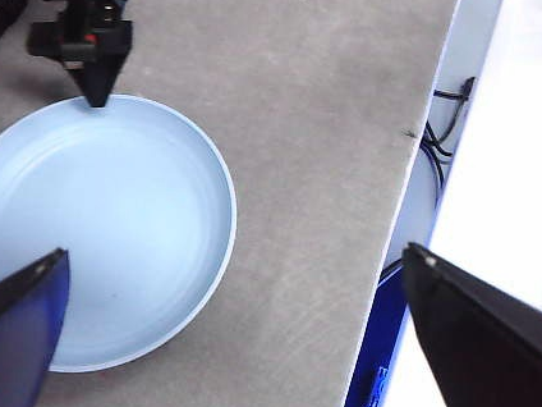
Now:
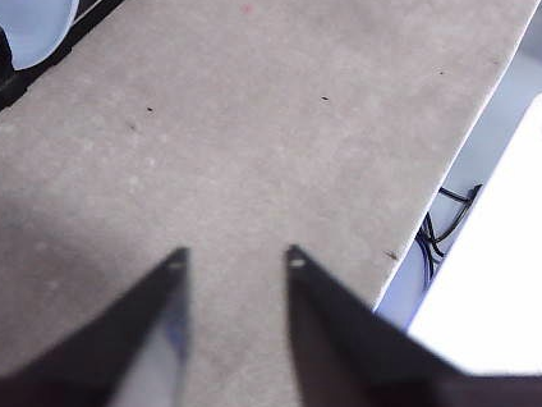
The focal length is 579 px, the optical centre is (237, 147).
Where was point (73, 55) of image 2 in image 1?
[30, 9]
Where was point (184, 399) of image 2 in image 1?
[232, 321]
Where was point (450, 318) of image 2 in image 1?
[483, 182]
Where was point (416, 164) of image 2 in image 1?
[413, 40]
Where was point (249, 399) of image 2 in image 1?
[298, 306]
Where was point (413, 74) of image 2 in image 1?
out of view
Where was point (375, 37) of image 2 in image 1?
out of view
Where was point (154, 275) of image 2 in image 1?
on the gripper
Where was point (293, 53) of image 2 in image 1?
out of view
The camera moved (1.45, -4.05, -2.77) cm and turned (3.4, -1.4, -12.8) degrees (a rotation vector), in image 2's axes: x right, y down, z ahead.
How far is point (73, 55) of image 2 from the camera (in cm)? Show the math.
Same point in image 1: (30, 9)
Lens distortion: small
With the camera's turn undone = (30, 9) rotated by (-3.4, 1.4, 12.8) degrees = (80, 6)
Shift in y = 6 - 55 = -49 px
Pixels from centre = 6 - 147 = -141 px
Depth = (focal length * move down - pixels from centre * move ahead) / shift = (579 * (-4.05) - (-141) * (-2.77)) / (-49) = (-2344.95 - 390.57) / (-49) = -2735.52 / (-49) = 55.8 cm
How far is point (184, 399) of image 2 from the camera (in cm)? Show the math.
Same point in image 1: (232, 321)
Lens distortion: small
With the camera's turn undone = (232, 321) rotated by (-3.4, 1.4, 12.8) degrees = (203, 355)
Shift in y = 355 - 399 = -44 px
Pixels from centre = 355 - 147 = 208 px
Depth = (focal length * move down - pixels from centre * move ahead) / shift = (579 * (-4.05) - 208 * (-2.77)) / (-44) = (-2344.95 - (-576.16)) / (-44) = -1768.79 / (-44) = 40.2 cm
